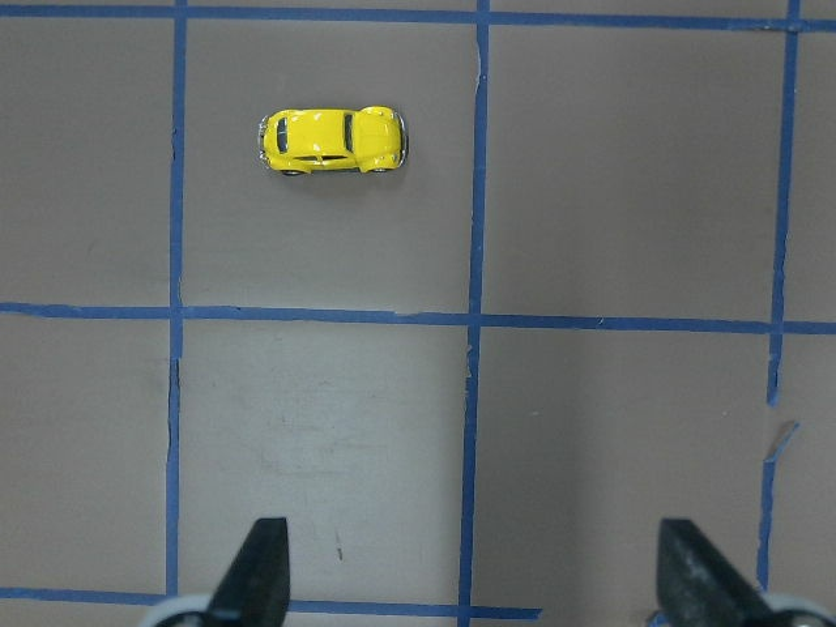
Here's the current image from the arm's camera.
Operator: How wide is the car, for grasping purposes? [millimeters]
Robot: 45mm
Operator: How far away from the viewer does the car sit? [millimeters]
Robot: 449mm
Operator: Length of the car (longest side)? [millimeters]
Robot: 116mm
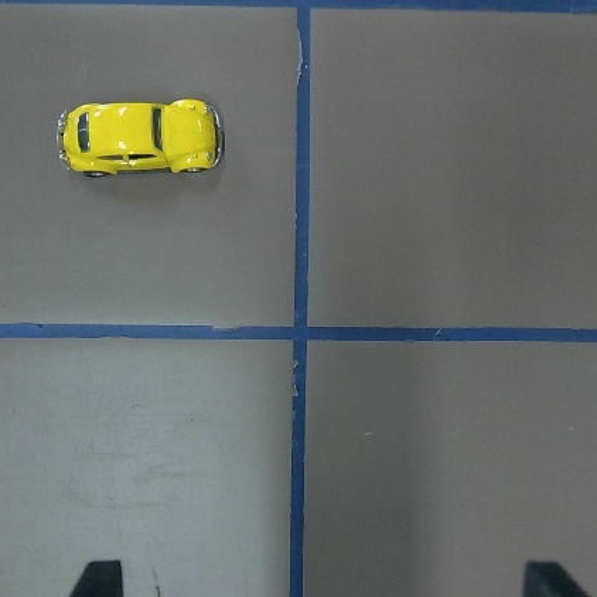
Operator: How far away from the viewer does the car sit? [millimeters]
Robot: 440mm
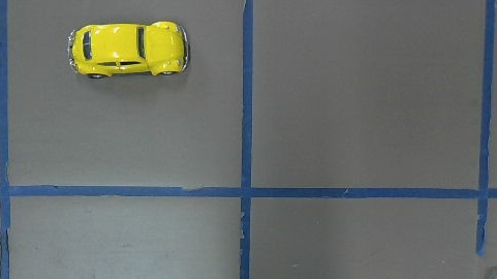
Operator: How far away from the viewer does the car sit? [millimeters]
Robot: 439mm
